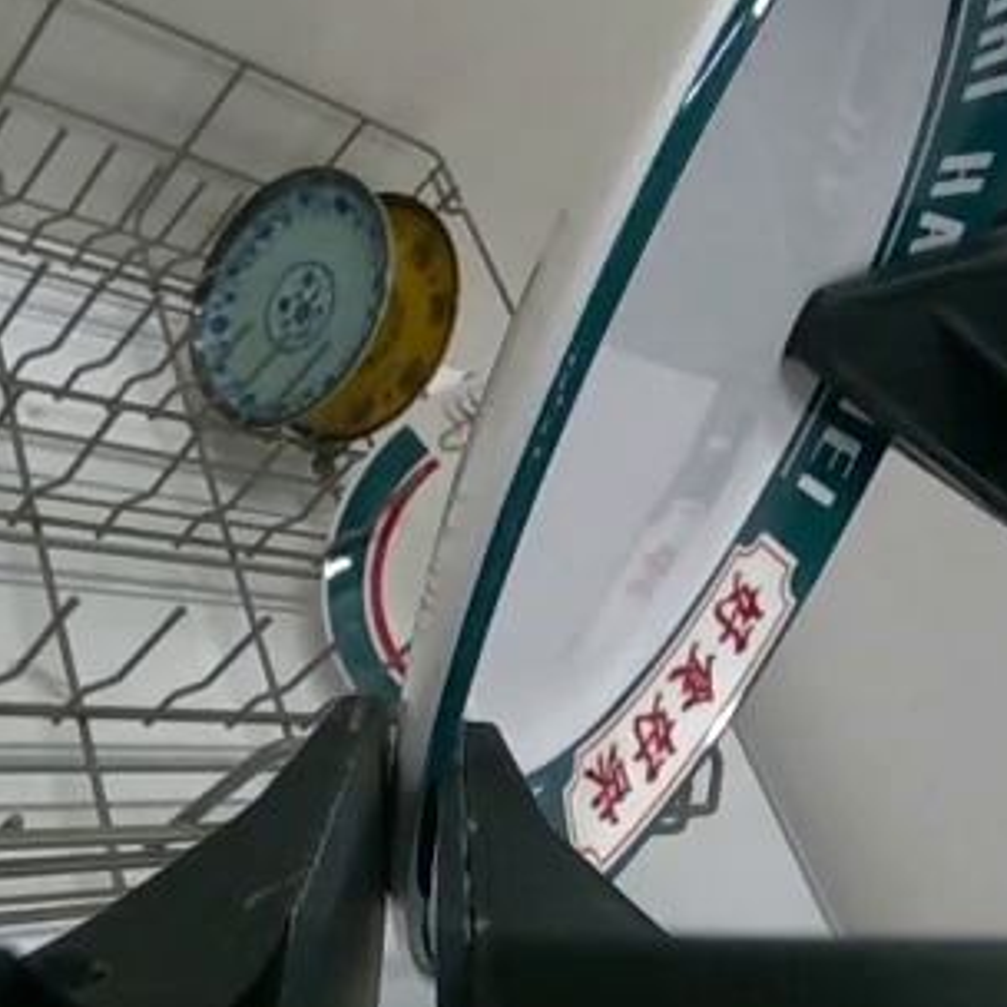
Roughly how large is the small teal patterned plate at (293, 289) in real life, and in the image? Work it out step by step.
Physical size ≈ 14.6 cm
Edge pixels: (255, 426), (328, 171)
Apparent size = √((328 - 255)² + (426 - 171)²) = 265 px
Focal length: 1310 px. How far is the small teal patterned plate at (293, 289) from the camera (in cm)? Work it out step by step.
Depth = focal length × physical size / apparent size = 1310 × 14.6 / 265 = 72.2 cm
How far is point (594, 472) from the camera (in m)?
0.21
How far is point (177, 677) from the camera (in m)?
0.63
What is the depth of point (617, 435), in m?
0.21
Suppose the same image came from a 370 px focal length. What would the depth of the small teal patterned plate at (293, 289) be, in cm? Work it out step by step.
Depth = focal length × physical size / apparent size = 370 × 14.6 / 265 = 20.4 cm
